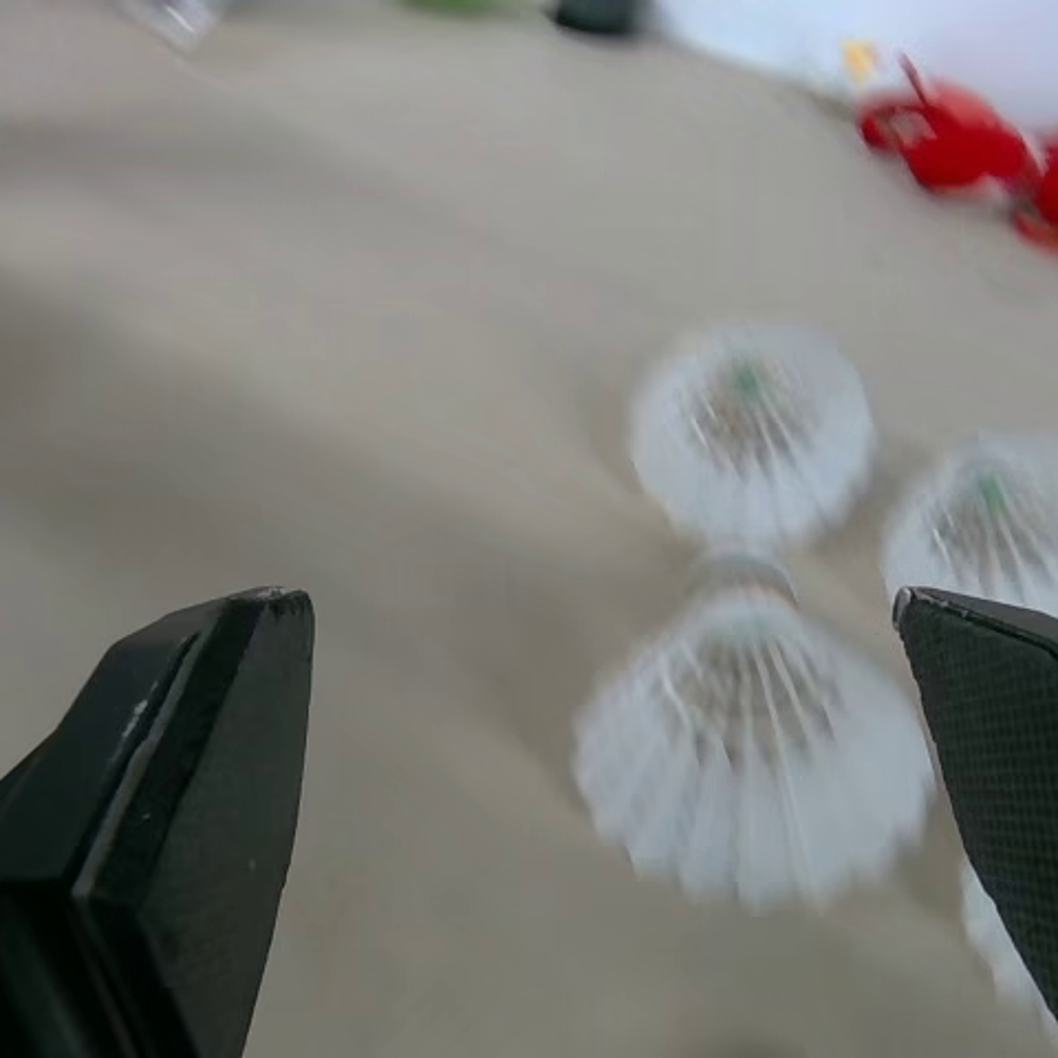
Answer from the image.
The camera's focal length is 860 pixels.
The real-world width of the white feathered shuttlecock @ (752,761) is close to 6.7 centimeters.
